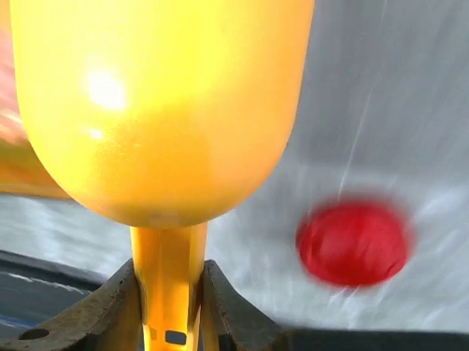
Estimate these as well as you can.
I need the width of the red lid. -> Around 2.5 inches
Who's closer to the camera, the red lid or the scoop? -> The scoop
